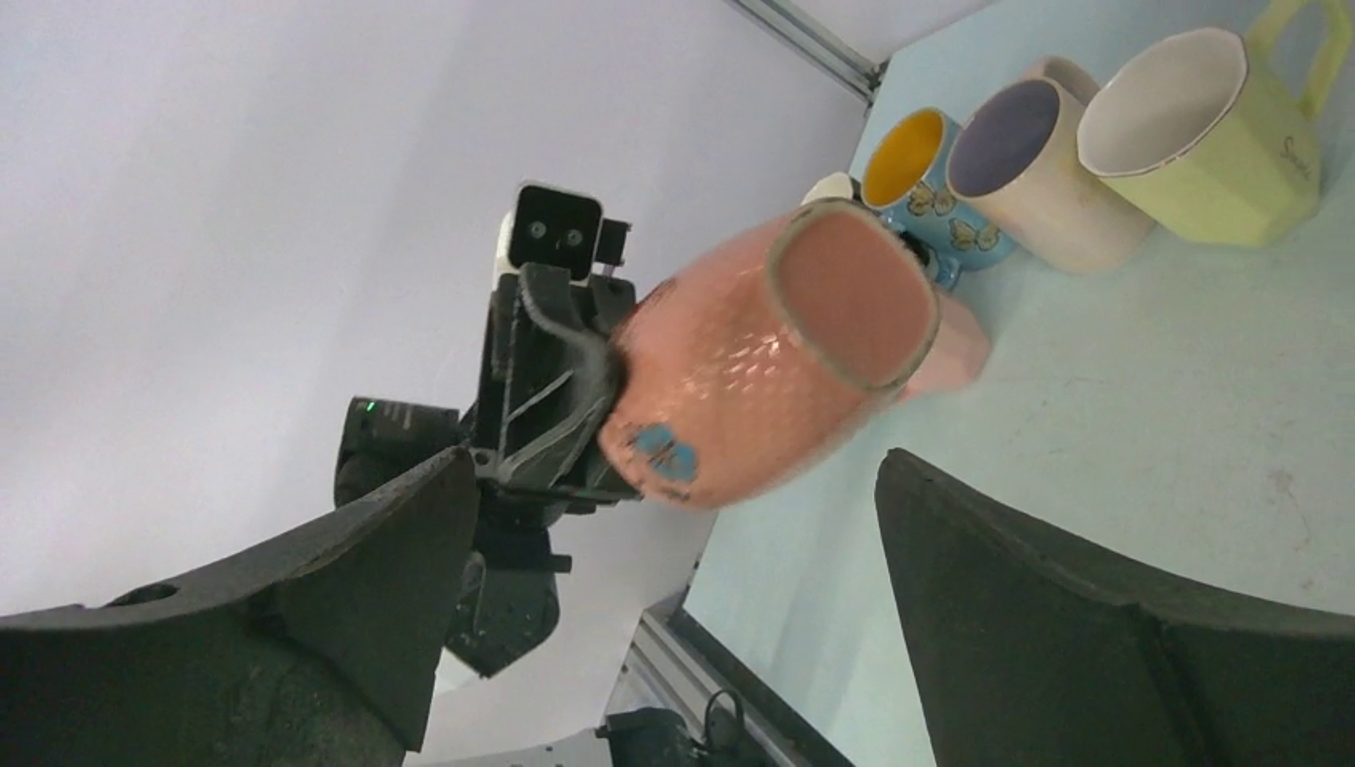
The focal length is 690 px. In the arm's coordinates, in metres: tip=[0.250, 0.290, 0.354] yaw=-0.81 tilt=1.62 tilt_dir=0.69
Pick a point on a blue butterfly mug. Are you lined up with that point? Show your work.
Blue butterfly mug: pixel (917, 182)
Spot straight below the gripper: right of the picture
Gap right in the picture ≈ -0.024 m
Gap up in the picture ≈ 0.359 m
Picture right, in the arm's axes = (cos(yaw), sin(yaw)) = (cos(-0.81), sin(-0.81)) = (0.689, -0.724)
Picture up, in the arm's axes = (-sin(yaw), cos(yaw)) = (0.724, 0.689)
Move = gap right · picture right + gap up · picture up = -0.024 · (0.689, -0.724) + 0.359 · (0.724, 0.689) = (0.243, 0.265) m
New position = tip + move = (0.250, 0.290) + (0.243, 0.265) = (0.493, 0.555) m
Length of the move = √(0.243² + 0.265²) = 0.360 m
Lined up (within 0.02 m)? 0.360 ≥ 0.02, so no
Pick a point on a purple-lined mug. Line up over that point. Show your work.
Purple-lined mug: pixel (1047, 160)
Spot straight below the gripper: right of the picture
Gap right in the picture ≈ 0.049 m (measured in the arm's xy plane; from this camera angle, the point appears left of the landing spot)
Gap up in the picture ≈ 0.283 m
Picture right, in the arm's axes = (cos(yaw), sin(yaw)) = (cos(-0.81), sin(-0.81)) = (0.689, -0.724)
Picture up, in the arm's axes = (-sin(yaw), cos(yaw)) = (0.724, 0.689)
Move = gap right · picture right + gap up · picture up = 0.049 · (0.689, -0.724) + 0.283 · (0.724, 0.689) = (0.239, 0.160) m
New position = tip + move = (0.250, 0.290) + (0.239, 0.160) = (0.489, 0.450) m
Length of the move = √(0.239² + 0.160²) = 0.288 m
Lined up before the move (within 0.02 m)? 0.288 ≥ 0.02, so no
